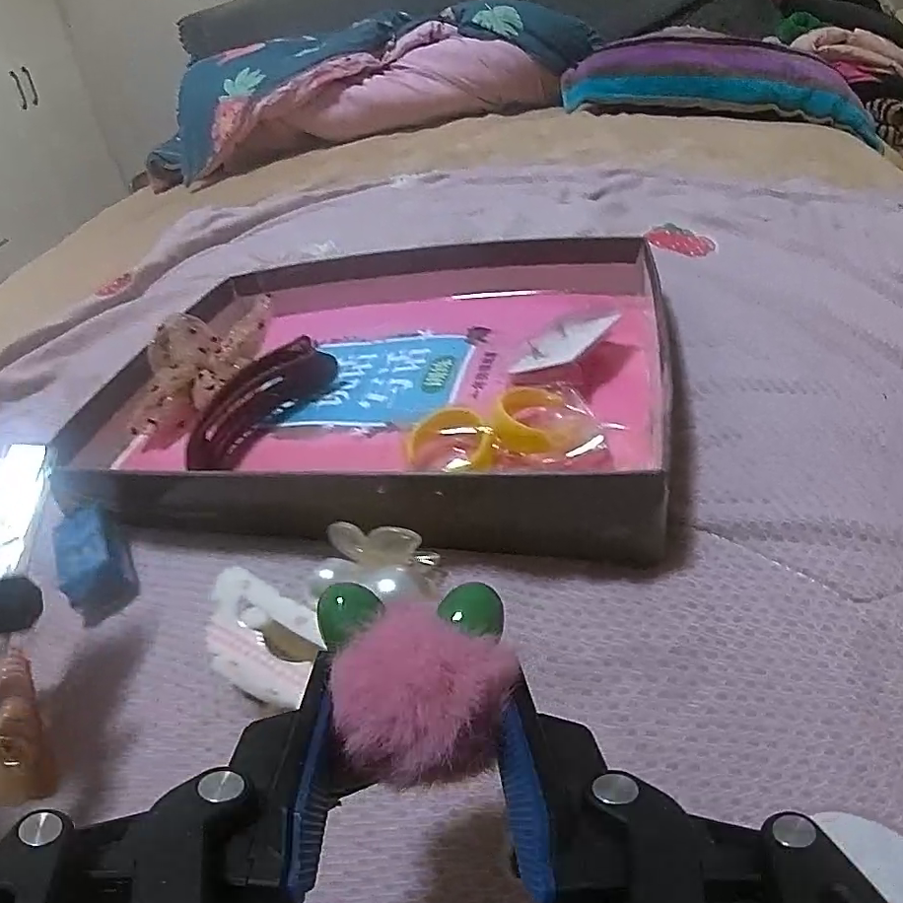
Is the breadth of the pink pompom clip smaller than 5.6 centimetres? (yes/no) yes
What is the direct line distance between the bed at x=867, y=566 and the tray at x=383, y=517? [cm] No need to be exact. 18
